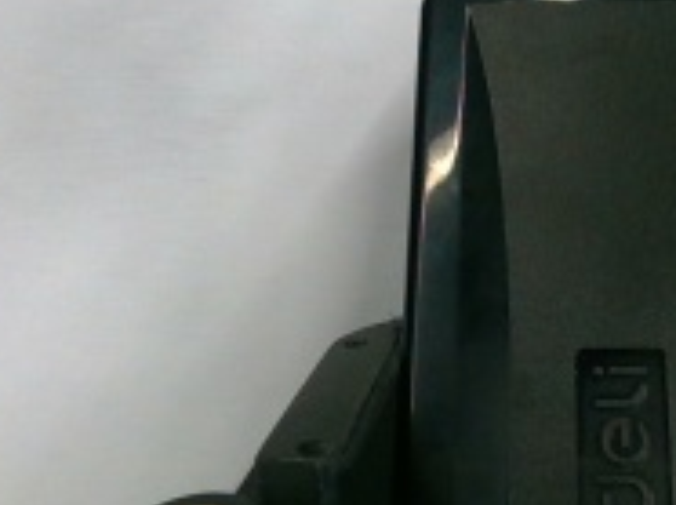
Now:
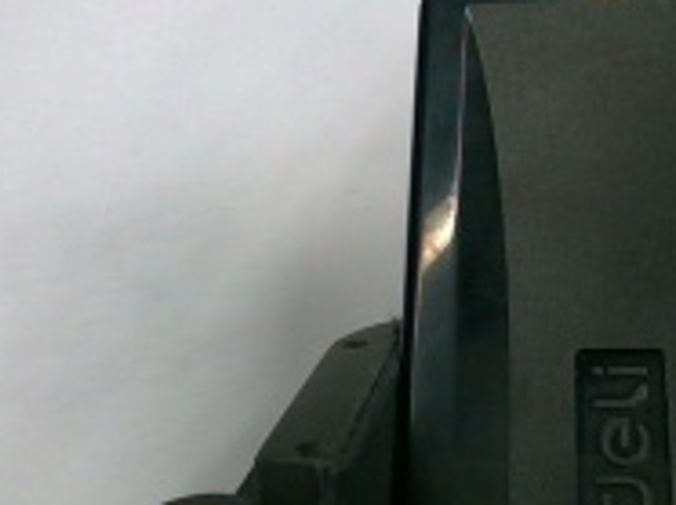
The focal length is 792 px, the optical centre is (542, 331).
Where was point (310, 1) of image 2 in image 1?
out of view
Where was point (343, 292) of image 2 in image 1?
[352, 55]
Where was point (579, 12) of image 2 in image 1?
moved
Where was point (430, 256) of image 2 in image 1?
moved
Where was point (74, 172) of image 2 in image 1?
out of view
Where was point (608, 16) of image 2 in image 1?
moved
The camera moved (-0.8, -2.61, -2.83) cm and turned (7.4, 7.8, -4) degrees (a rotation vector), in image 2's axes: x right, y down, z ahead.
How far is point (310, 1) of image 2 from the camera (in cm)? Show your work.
In image 1: out of view, so can't triangulate
Depth ≈ 20.3 cm
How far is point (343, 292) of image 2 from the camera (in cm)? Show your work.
In image 1: (352, 55)
Lens distortion: small
Corrected for the turn = (352, 55) rotated by (-7.4, -7.8, 4) degrees = (260, 140)
Disparity in y = 140 − 292 = -152 px
Pixels from centre = 140 − 331 = -191 px
Depth = (focal length × move down − pixels from centre × move ahead) / disparity = (792 × (-2.61) − (-191) × (-2.83)) / (-152) = (-2067.12 − 540.53) / (-152) = -2607.65 / (-152) = 17.2 cm
